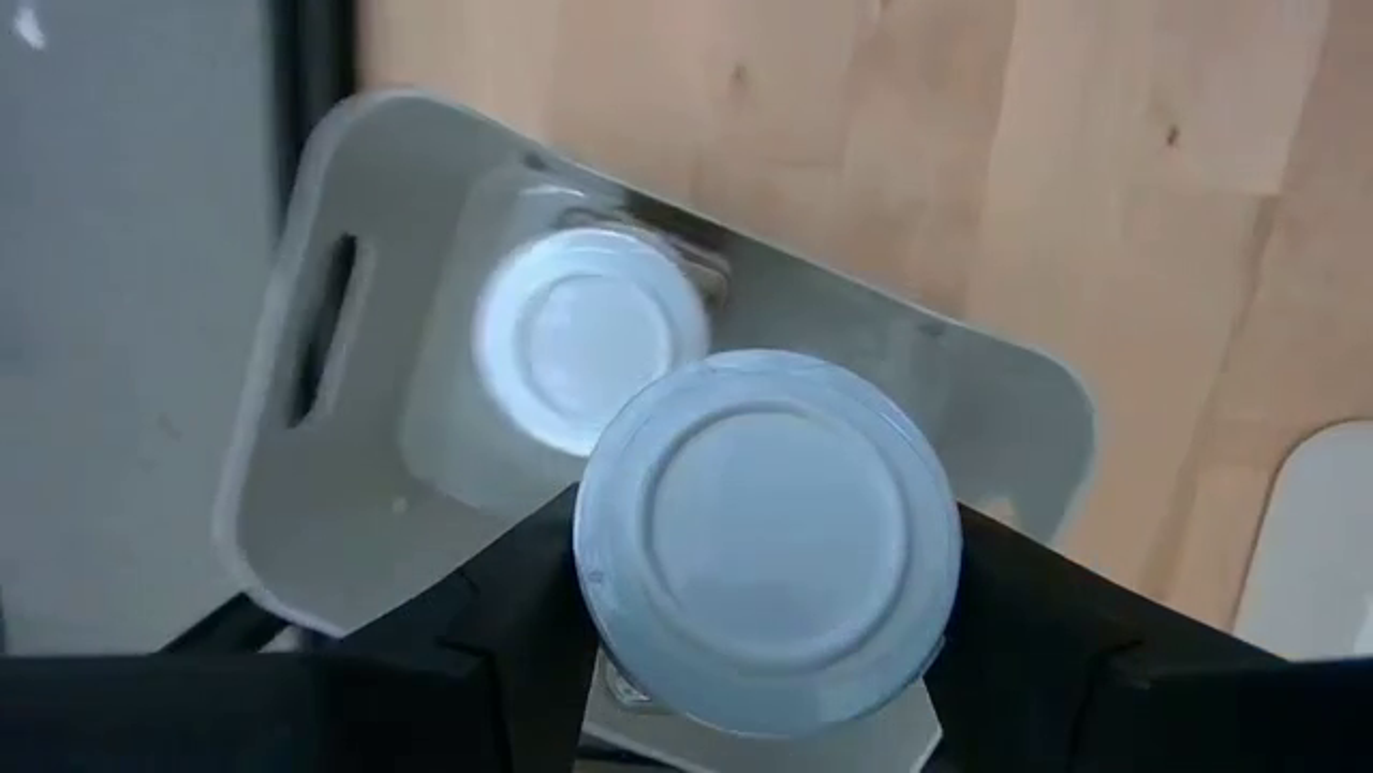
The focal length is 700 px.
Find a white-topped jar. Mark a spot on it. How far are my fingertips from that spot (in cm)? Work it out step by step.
Where the fingertips would meet: at (756, 515), depth ≈ 11.0 cm
White-topped jar: at (764, 535), depth ≈ 7.6 cm
Forward = object depth - fingertip depth = 7.6 - 11.0 = -3.4 cm
Right of the fingertips ≈ -0.2 cm
Down from the fingertips ≈ -0.4 cm
Total distance = √(forward² + right² + down²) = √((-3.4)² + (-0.2)² + (-0.4)²) = 3.4 cm
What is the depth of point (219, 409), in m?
0.27
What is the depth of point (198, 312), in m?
0.25
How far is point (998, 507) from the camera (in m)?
0.25
